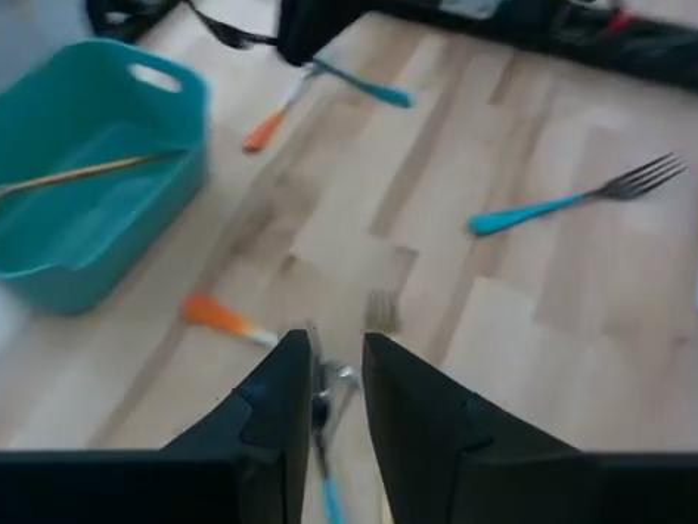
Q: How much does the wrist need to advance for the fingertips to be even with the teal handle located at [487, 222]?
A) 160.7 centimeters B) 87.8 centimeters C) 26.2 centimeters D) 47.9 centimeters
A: C
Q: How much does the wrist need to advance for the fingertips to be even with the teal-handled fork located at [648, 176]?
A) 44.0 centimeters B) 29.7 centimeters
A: B
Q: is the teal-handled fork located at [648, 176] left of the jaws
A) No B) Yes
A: A
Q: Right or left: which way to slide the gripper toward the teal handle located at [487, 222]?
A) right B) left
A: A
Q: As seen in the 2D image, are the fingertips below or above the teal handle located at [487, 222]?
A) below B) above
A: A
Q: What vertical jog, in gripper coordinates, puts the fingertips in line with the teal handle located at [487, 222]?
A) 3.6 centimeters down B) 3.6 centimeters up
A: A
